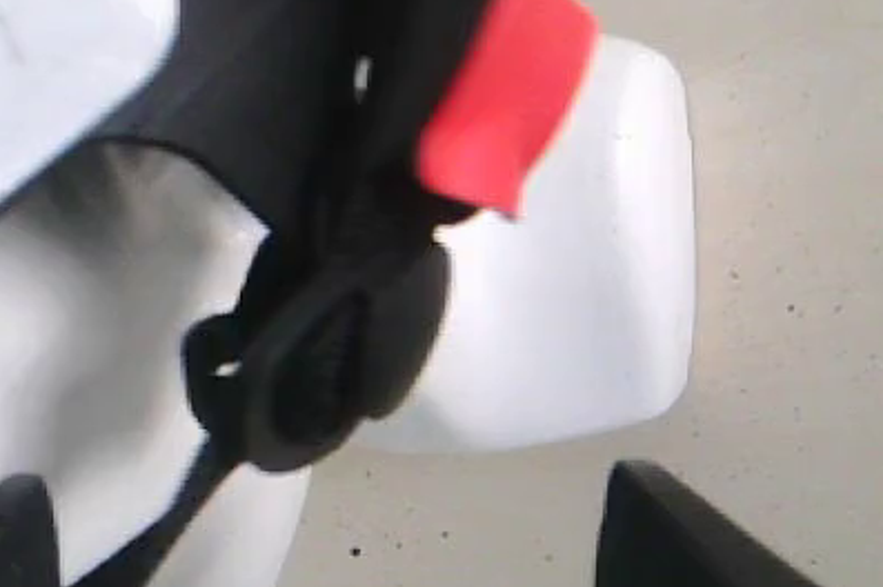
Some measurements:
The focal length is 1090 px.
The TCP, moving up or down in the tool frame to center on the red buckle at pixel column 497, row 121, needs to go 0.044 m up.
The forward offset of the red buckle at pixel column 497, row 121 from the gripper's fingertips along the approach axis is 0.014 m.
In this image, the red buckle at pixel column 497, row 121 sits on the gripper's right.
